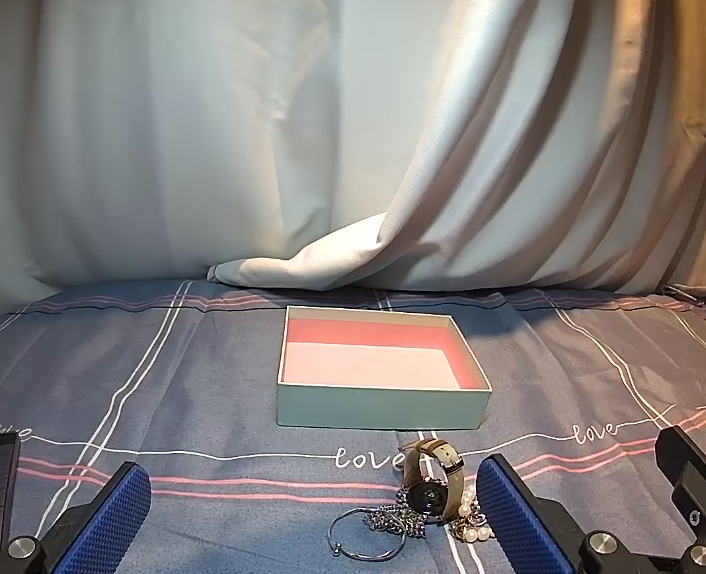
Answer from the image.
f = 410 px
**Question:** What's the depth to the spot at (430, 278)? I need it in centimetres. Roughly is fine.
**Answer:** 59cm

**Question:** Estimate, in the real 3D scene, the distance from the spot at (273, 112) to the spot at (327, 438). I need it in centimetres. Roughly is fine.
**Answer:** 43cm

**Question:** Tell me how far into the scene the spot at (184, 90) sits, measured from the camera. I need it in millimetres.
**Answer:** 435mm

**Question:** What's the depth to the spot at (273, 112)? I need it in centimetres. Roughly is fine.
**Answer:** 53cm

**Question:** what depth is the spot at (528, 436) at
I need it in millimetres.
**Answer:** 358mm

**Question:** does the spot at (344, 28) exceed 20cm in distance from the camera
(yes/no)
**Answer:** Yes

